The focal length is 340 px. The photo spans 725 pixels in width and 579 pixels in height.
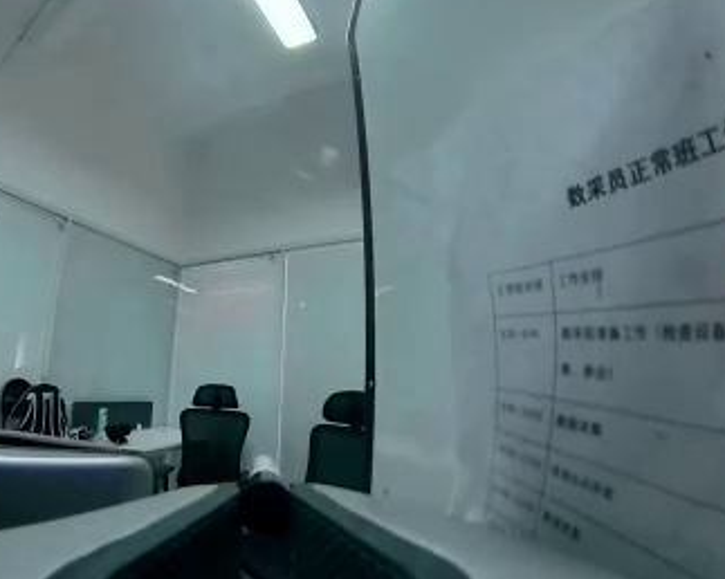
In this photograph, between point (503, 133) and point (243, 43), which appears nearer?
point (503, 133)

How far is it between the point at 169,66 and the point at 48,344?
2182 millimetres

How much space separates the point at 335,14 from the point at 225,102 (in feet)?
3.729

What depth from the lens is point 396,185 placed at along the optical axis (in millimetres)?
276

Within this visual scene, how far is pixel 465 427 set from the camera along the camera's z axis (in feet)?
0.538

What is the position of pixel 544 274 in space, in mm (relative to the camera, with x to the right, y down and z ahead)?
(66, -6, 125)

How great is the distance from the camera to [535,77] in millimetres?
127

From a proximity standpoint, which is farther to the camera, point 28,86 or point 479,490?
point 28,86

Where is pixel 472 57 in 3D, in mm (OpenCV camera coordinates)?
(63, -120, 167)

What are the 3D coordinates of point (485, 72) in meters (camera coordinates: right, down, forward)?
(0.065, -0.104, 0.158)

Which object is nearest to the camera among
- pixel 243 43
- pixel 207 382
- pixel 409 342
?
pixel 409 342

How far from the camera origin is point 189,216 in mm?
2895

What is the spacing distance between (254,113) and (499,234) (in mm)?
3170

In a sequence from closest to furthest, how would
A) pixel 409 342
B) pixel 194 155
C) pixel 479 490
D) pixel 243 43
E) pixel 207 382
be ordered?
1. pixel 479 490
2. pixel 409 342
3. pixel 243 43
4. pixel 207 382
5. pixel 194 155

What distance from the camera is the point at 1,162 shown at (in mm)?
1269

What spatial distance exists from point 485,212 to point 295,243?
2.511 metres

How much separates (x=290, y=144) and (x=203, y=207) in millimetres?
983

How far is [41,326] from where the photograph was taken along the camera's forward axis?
1491mm

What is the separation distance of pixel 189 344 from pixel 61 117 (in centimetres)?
208.0

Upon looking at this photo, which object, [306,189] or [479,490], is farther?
[306,189]

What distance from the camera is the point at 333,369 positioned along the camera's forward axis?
2.293 m

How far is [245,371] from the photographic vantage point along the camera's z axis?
95.39 inches

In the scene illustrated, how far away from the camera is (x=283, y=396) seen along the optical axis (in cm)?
230.4
